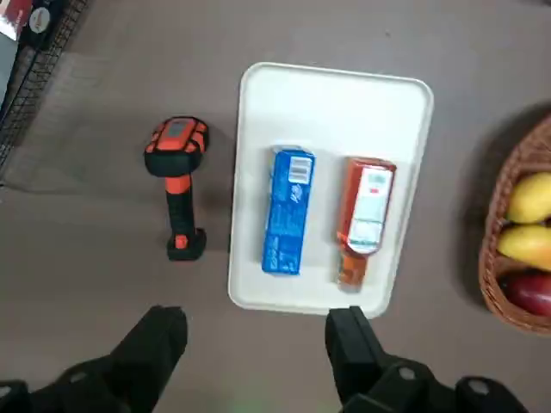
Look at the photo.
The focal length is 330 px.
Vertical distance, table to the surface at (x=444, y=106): 0.0 cm.
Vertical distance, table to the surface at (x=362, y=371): 40.5 cm.
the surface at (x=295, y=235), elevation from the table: 5.8 cm.
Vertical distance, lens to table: 48.8 cm.
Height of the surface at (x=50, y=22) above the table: 2.7 cm.
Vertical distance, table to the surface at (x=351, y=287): 4.4 cm.
